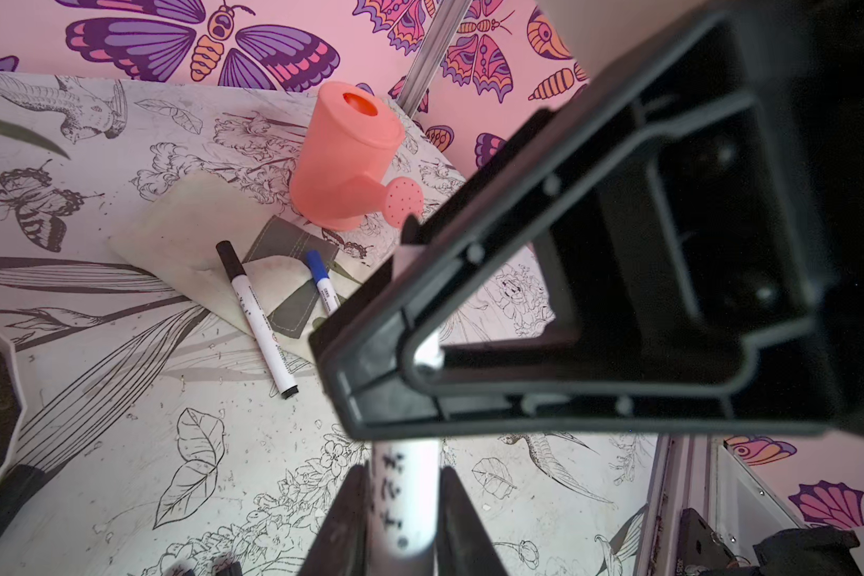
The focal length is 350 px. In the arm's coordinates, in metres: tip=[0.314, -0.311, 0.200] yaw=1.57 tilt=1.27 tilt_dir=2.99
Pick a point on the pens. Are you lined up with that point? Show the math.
Pens: at (404, 500)
Spot straight below the gripper: (398, 488)
Offset right in the picture ≈ -0.008 m
Offset up in the picture ≈ -0.007 m
Picture right, in the arm's axes = (cos(yaw), sin(yaw)) = (cos(1.57), sin(1.57)) = (0.001, 1.000)
Picture up, in the arm's axes = (-sin(yaw), cos(yaw)) = (-1.000, 0.001)
Move = offset right × picture right + offset up × picture up = -0.008 × (0.001, 1.000) + (-0.007) × (-1.000, 0.001) = (0.007, -0.008) m
Goal = tip + move = (0.314, -0.311) + (0.007, -0.008) = (0.321, -0.319) m
Distance to move = √(0.007² + (-0.008)²) = 0.011 m
Lined up (within 0.02 m)? 0.011 < 0.02, so yes
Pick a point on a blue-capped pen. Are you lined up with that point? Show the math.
Blue-capped pen: at (323, 285)
Spot straight below the gripper: (398, 488)
Offset right in the picture ≈ -0.001 m
Offset up in the picture ≈ 0.207 m
Picture right, in the arm's axes = (cos(yaw), sin(yaw)) = (cos(1.57), sin(1.57)) = (0.001, 1.000)
Picture up, in the arm's axes = (-sin(yaw), cos(yaw)) = (-1.000, 0.001)
Move = offset right × picture right + offset up × picture up = -0.001 × (0.001, 1.000) + 0.207 × (-1.000, 0.001) = (-0.207, -0.001) m
Goal = tip + move = (0.314, -0.311) + (-0.207, -0.001) = (0.107, -0.312) m
Distance to move = √((-0.207)² + (-0.001)²) = 0.207 m
Lined up (within 0.02 m)? 0.207 ≥ 0.02, so no
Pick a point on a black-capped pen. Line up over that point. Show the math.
Black-capped pen: at (258, 321)
Spot straight below the gripper: (398, 488)
Offset right in the picture ≈ -0.047 m
Offset up in the picture ≈ 0.153 m
Picture right, in the arm's axes = (cos(yaw), sin(yaw)) = (cos(1.57), sin(1.57)) = (0.001, 1.000)
Picture up, in the arm's axes = (-sin(yaw), cos(yaw)) = (-1.000, 0.001)
Move = offset right × picture right + offset up × picture up = -0.047 × (0.001, 1.000) + 0.153 × (-1.000, 0.001) = (-0.153, -0.047) m
Goal = tip + move = (0.314, -0.311) + (-0.153, -0.047) = (0.161, -0.358) m
Distance to move = √((-0.153)² + (-0.047)²) = 0.160 m
Already lined up (within 0.02 m)? 0.160 ≥ 0.02, so no
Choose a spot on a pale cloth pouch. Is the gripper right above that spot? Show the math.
Pale cloth pouch: at (179, 232)
Spot straight below the gripper: (398, 488)
Offset right in the picture ≈ -0.130 m
Offset up in the picture ≈ 0.219 m
Picture right, in the arm's axes = (cos(yaw), sin(yaw)) = (cos(1.57), sin(1.57)) = (0.001, 1.000)
Picture up, in the arm's axes = (-sin(yaw), cos(yaw)) = (-1.000, 0.001)
Move = offset right × picture right + offset up × picture up = -0.130 × (0.001, 1.000) + 0.219 × (-1.000, 0.001) = (-0.219, -0.130) m
Goal = tip + move = (0.314, -0.311) + (-0.219, -0.130) = (0.095, -0.441) m
Distance to move = √((-0.219)² + (-0.130)²) = 0.255 m
Lined up (within 0.02 m)? 0.255 ≥ 0.02, so no
